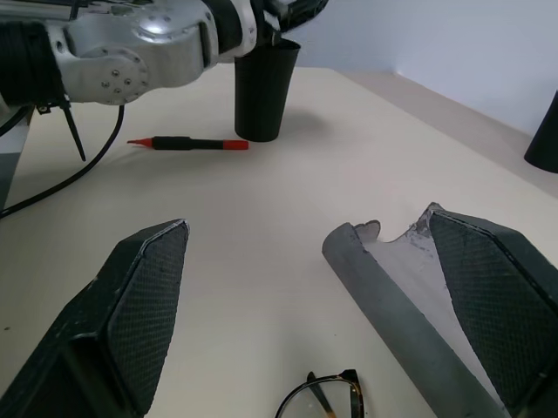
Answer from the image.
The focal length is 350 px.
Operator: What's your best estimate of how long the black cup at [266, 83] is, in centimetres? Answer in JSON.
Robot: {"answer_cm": 12}
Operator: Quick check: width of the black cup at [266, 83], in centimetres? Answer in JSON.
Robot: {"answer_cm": 6}
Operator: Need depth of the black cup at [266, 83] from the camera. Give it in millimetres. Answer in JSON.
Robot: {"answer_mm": 393}
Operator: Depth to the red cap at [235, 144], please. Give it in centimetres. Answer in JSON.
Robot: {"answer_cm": 42}
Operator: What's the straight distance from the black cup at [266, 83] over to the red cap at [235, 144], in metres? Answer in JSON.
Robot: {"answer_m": 0.08}
